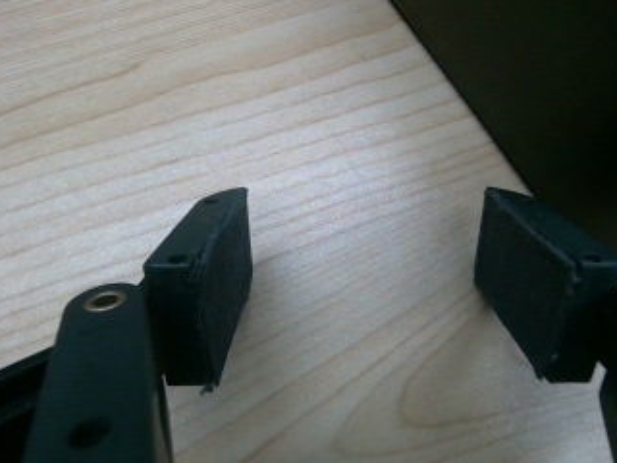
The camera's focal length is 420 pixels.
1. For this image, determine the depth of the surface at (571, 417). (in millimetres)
about 87 mm
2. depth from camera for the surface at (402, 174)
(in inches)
about 4.6 in
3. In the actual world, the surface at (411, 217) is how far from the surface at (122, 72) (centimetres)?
about 10.4 cm
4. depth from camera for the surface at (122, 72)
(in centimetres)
about 14.0 cm
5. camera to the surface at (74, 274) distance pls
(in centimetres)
about 10.8 cm
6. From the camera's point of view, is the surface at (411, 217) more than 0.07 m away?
yep
